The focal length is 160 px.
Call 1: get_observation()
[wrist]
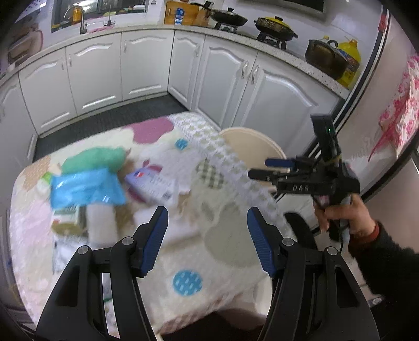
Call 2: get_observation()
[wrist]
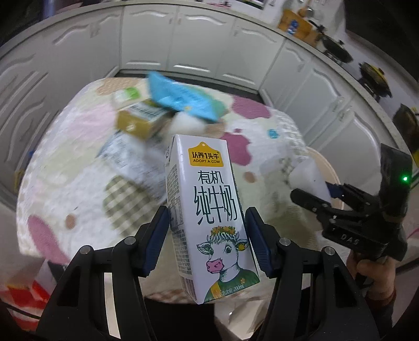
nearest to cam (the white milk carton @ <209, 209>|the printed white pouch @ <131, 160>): the white milk carton
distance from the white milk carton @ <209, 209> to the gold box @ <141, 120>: 14.3 centimetres
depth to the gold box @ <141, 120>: 18.1 centimetres
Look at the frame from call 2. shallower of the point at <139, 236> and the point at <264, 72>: the point at <139, 236>
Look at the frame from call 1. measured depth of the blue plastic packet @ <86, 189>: 18.1 centimetres
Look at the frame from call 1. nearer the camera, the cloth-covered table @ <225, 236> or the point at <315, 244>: the cloth-covered table @ <225, 236>
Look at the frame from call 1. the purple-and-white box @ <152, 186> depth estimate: 23.9 centimetres
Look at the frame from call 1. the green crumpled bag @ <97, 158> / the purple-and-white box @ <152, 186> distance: 11.4 centimetres
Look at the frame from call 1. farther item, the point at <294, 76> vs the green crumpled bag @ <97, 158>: the point at <294, 76>
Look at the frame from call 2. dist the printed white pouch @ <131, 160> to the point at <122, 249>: 15.5 centimetres
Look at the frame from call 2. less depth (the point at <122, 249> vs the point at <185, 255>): the point at <122, 249>
